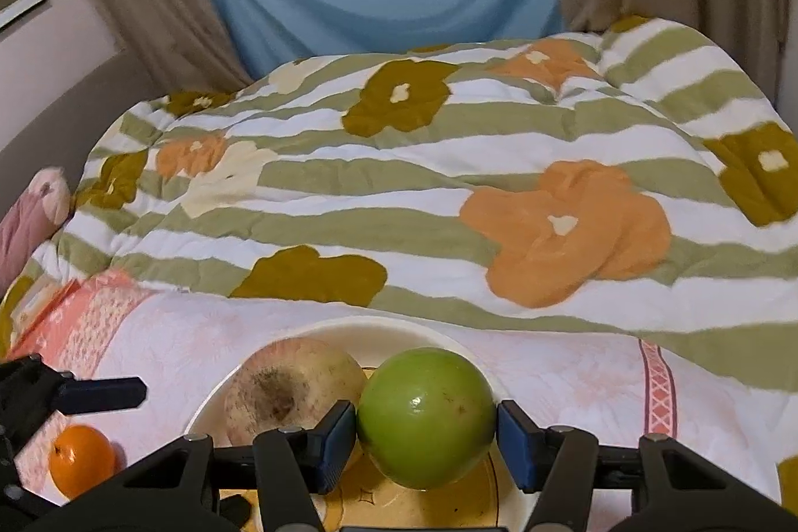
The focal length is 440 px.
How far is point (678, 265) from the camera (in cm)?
44.5
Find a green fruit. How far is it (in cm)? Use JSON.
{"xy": [427, 412], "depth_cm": 12.4}
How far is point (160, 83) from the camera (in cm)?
131.7
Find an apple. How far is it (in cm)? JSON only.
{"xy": [288, 383], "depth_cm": 18.3}
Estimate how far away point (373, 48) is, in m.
1.25
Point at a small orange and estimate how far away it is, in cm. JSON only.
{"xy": [82, 462], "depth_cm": 22.0}
